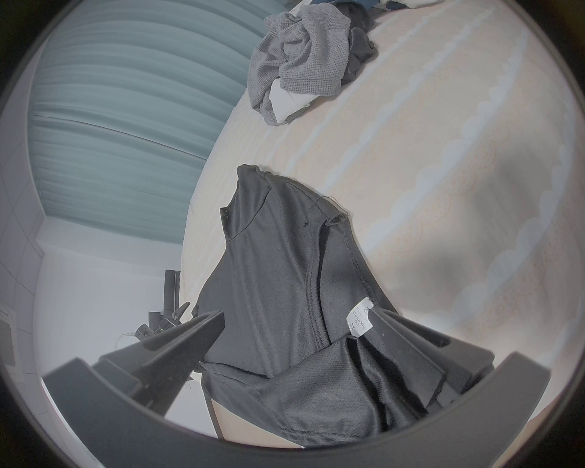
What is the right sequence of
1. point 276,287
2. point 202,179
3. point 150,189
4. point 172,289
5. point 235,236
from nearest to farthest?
point 276,287 < point 235,236 < point 202,179 < point 150,189 < point 172,289

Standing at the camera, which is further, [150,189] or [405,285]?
[150,189]

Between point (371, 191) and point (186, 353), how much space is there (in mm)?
161

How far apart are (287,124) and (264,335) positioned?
333 mm

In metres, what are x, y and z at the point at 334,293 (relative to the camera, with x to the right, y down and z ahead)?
(0.037, 0.051, 0.130)

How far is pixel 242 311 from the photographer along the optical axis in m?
0.23

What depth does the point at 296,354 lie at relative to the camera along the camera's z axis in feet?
0.46

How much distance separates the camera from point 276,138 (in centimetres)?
26.4

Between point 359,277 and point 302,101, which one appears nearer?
point 359,277

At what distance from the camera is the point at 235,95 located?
100.3 centimetres

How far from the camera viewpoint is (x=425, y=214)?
0.09 m

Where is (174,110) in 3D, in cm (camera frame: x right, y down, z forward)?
(-97.9, -102.6, 90.9)

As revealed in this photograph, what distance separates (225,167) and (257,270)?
1.528 ft

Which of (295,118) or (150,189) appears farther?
(150,189)

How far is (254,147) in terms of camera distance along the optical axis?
0.33 meters

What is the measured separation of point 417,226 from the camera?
9.2 centimetres

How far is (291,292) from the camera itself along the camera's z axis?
0.16 metres

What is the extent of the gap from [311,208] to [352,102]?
0.469 ft

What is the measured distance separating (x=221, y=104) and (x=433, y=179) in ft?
5.12

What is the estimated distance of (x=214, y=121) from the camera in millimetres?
1115

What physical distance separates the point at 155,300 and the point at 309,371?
8.612ft

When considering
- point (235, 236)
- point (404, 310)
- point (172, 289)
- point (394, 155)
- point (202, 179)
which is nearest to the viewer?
point (404, 310)

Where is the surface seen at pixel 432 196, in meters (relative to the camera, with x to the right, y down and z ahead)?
(0.098, -0.026, 0.086)
